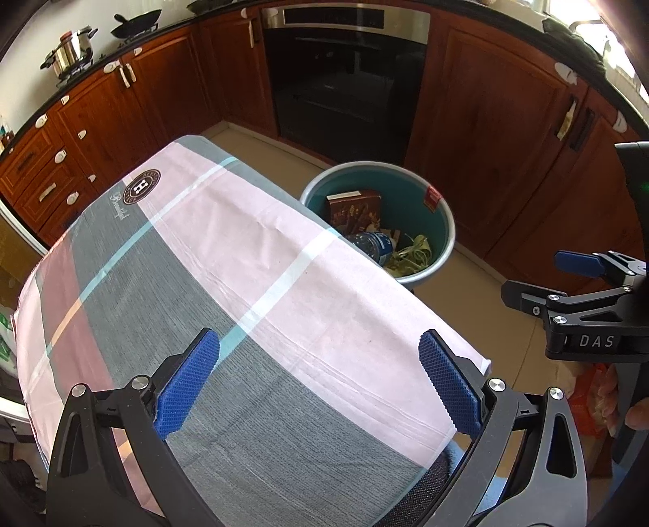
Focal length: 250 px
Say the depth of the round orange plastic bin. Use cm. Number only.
round orange plastic bin not visible
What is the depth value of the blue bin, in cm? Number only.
38.1
